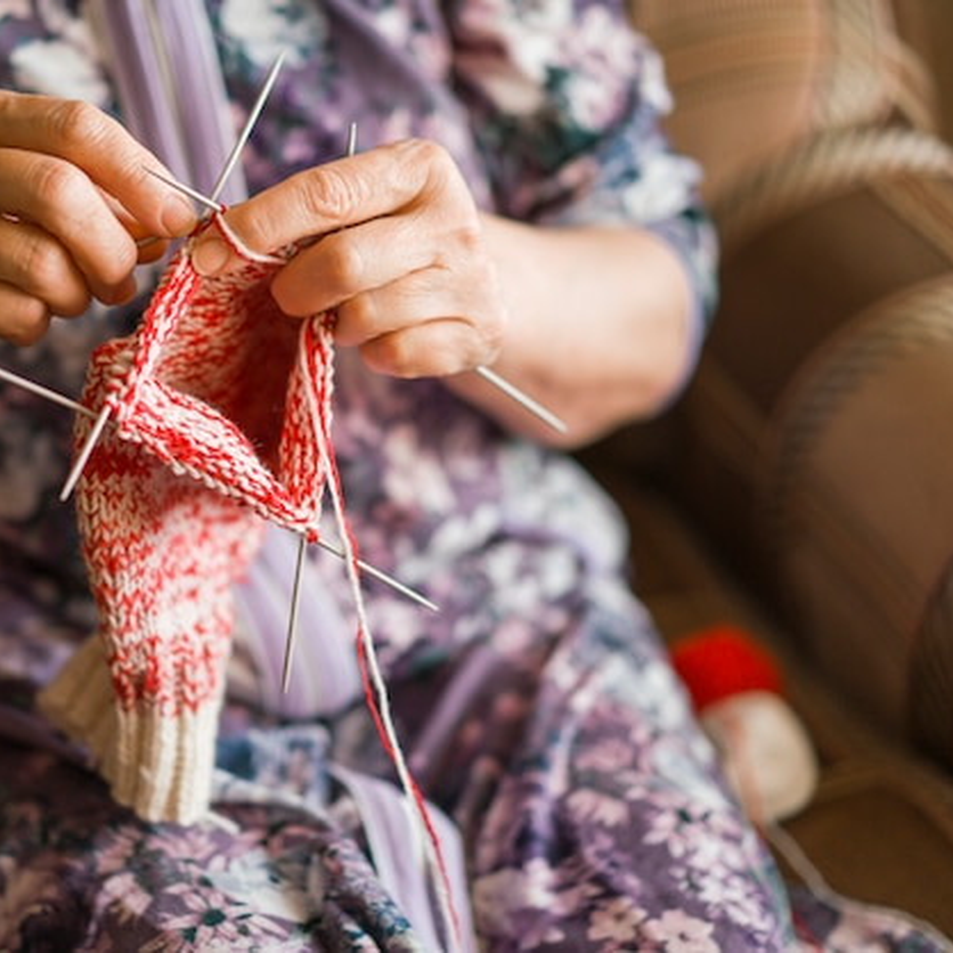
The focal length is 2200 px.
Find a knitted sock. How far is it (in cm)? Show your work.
Pixel: (188, 518)
Endpoints: (124, 801), (238, 245)
Size in pixels = sqrt((238 - 124)^2 + (801 - 245)^2) = 568 px
Real size ≈ 20.3 cm
Depth = focal length * real size / size in pixels = 2200 * 20.3 / 568 = 78.6 cm
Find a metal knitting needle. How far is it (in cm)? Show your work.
Pixel: (304, 539)
Endpoints: (286, 689), (354, 124)
Size in pixels = sqrt((354 - 286)^2 + (689 - 124)^2) = 569 px
Real size ≈ 19.1 cm
Depth = focal length * real size / size in pixels = 2200 * 19.1 / 569 = 73.8 cm
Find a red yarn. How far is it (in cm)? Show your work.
Pixel: (723, 666)
Endpoints: (671, 657), (778, 671)
Size in pixels = sqrt((778 - 671)^2 + (671 - 657)^2) = 108 px
Real size ≈ 5.4 cm
Depth = focal length * real size / size in pixels = 2200 * 5.4 / 108 = 110.0 cm
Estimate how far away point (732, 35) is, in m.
1.14
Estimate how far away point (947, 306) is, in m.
1.02
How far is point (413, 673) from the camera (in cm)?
96.9
